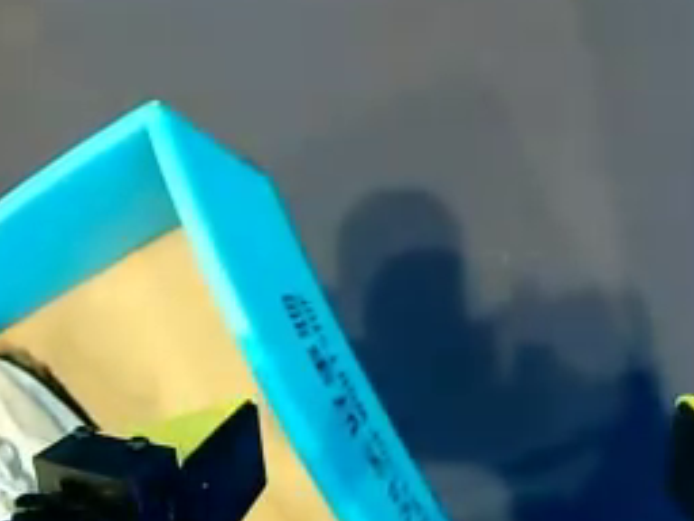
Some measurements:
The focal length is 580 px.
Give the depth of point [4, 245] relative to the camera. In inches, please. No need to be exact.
Around 9 in.
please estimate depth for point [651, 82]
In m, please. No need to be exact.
Around 0.31 m.
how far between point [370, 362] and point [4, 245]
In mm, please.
Around 205 mm.
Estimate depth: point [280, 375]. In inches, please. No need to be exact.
Around 8 in.
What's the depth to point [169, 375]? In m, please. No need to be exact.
Around 0.34 m.
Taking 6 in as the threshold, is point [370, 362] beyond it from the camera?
Yep.
